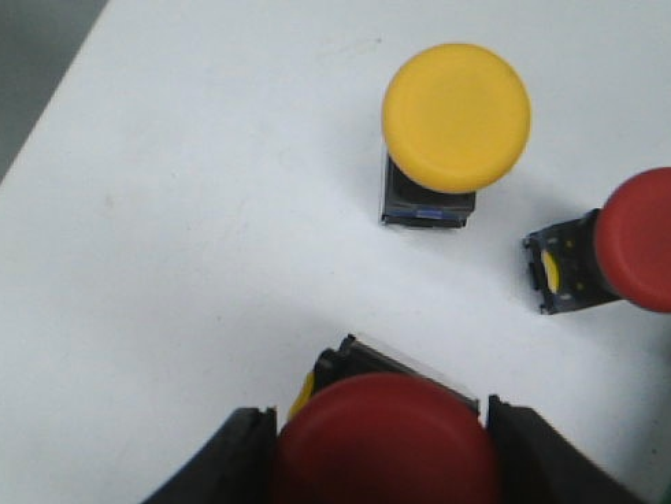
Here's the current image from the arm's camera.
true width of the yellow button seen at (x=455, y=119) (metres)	0.04
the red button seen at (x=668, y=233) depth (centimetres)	17
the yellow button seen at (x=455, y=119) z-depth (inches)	7
